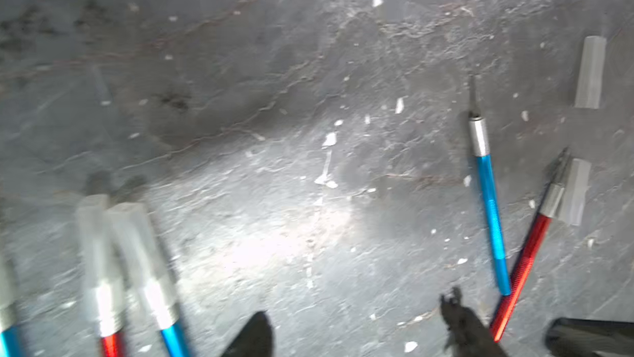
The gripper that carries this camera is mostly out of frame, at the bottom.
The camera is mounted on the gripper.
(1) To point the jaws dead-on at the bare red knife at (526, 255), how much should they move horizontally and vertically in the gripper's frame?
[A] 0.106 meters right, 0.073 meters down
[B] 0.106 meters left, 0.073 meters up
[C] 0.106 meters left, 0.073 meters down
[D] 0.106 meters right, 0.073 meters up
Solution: A
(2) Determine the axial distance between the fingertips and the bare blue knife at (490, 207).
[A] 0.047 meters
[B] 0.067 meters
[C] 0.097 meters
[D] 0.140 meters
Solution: C
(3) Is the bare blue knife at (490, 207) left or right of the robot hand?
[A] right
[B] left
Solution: A
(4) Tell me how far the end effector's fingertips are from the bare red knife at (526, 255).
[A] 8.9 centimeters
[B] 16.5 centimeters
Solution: B
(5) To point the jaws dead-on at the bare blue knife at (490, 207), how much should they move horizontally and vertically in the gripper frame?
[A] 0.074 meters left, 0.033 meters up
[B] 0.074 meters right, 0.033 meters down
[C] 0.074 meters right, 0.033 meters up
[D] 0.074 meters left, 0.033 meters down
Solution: B
